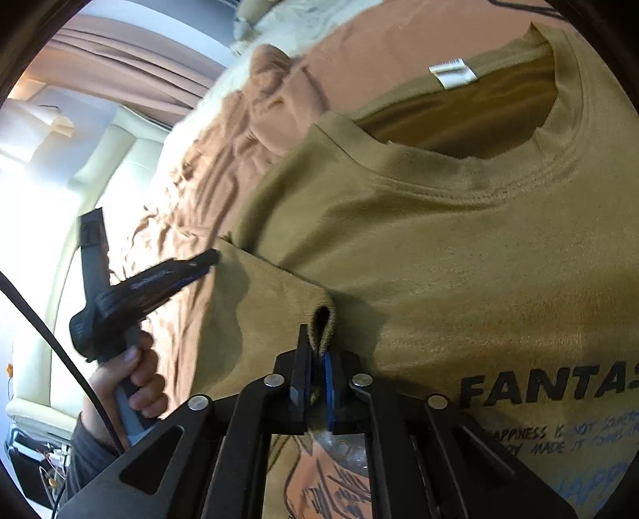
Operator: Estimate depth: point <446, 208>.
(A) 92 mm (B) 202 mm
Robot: A
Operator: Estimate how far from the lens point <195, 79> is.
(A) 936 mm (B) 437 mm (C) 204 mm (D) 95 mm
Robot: A
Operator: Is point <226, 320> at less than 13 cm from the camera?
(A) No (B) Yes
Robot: A
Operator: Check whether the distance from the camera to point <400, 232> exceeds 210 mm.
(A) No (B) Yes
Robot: A
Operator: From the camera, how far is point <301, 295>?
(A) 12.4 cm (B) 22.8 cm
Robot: A
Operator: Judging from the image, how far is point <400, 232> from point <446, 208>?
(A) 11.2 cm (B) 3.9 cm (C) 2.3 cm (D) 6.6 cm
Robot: C
